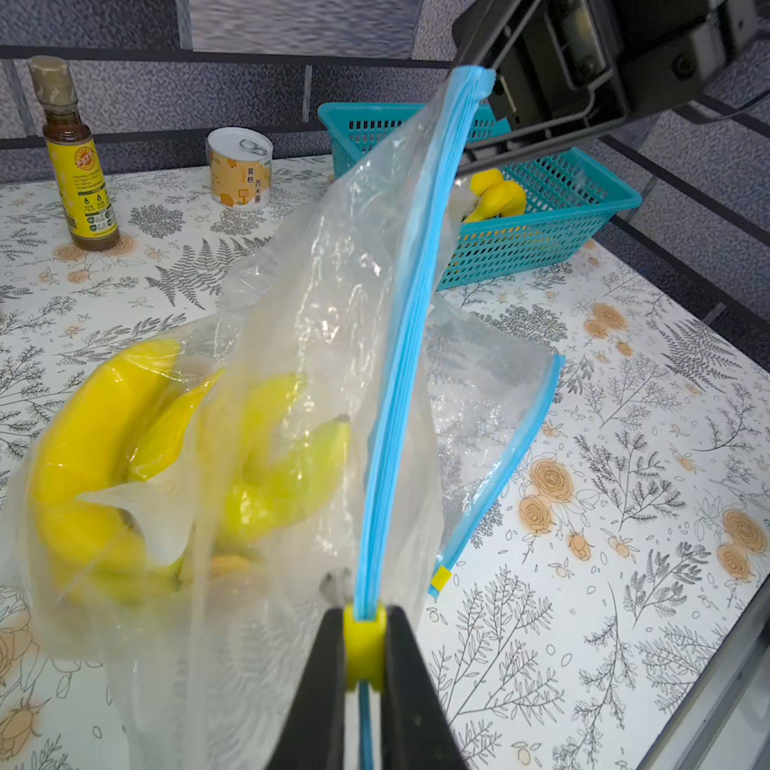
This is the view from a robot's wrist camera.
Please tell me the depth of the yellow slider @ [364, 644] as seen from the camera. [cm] Roughly 8.1 cm.
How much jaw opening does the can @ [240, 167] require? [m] I'd say 0.072 m.
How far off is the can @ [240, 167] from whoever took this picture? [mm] Roughly 499 mm.
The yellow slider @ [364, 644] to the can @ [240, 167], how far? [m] ~0.520 m
